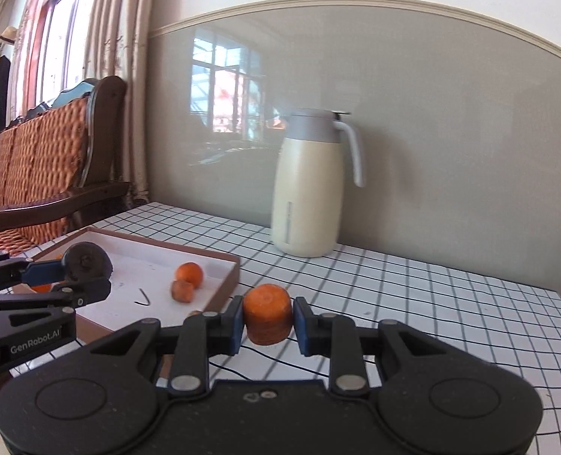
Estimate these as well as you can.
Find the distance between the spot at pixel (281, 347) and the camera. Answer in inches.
12.2 in
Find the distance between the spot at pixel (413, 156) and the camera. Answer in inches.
20.7 in
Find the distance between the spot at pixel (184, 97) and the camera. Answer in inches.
27.6 in
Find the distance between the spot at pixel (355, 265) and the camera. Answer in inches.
20.2 in
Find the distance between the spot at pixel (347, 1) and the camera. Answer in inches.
18.4 in
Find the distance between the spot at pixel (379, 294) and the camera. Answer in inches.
16.8 in
